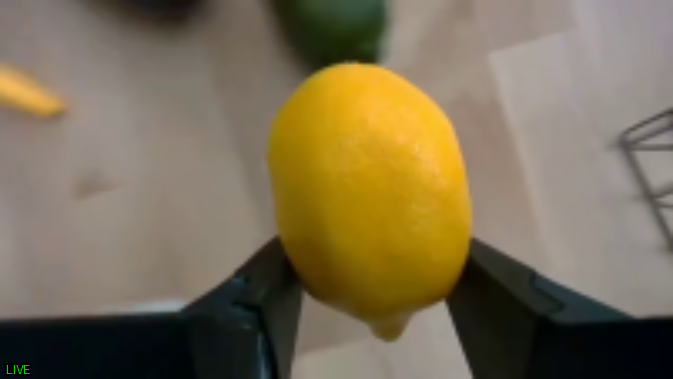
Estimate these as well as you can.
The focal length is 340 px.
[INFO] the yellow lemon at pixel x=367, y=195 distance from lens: 3 inches.
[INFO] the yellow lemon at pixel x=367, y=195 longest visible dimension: 3 inches.
